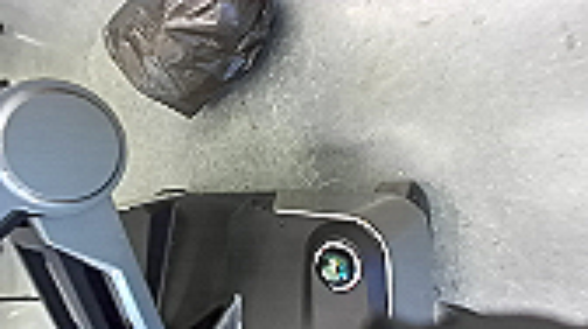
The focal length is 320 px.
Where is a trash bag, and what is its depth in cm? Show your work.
Pixel: (187, 43)
Opposite edges: (113, 57), (257, 57)
Size in the image = 257 - 113 = 144 px
Physical size ≈ 29.5 cm
Distance = focal length · physical size / size in the image = 320 · 29.5 / 144 = 65.6 cm
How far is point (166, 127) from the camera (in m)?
0.935
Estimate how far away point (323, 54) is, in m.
0.660
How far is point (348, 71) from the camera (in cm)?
63.4
